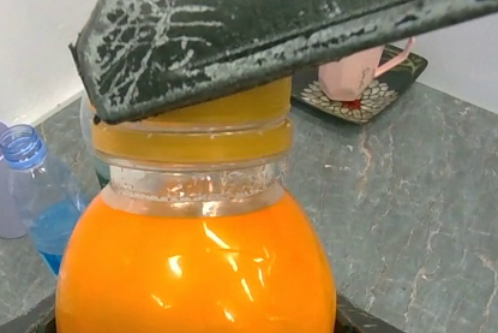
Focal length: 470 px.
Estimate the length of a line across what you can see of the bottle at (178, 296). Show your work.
Actual size ~ 5.8 cm
Endpoints: (57, 296), (335, 296)
Size in pixels = 335 - 57 = 278 px
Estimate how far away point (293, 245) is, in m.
0.092
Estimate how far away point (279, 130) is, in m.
0.090
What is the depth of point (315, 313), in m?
0.090
